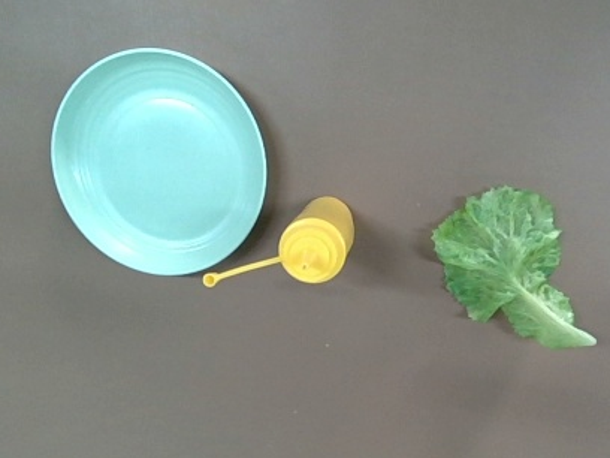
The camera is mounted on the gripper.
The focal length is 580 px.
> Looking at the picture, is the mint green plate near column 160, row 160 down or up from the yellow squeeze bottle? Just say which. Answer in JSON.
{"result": "up"}
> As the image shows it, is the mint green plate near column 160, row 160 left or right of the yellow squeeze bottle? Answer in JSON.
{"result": "left"}
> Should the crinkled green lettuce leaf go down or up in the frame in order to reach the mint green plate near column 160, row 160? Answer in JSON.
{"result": "up"}
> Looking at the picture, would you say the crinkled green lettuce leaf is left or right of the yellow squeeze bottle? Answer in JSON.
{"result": "right"}
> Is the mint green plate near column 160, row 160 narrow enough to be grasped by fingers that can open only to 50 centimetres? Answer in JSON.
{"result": true}
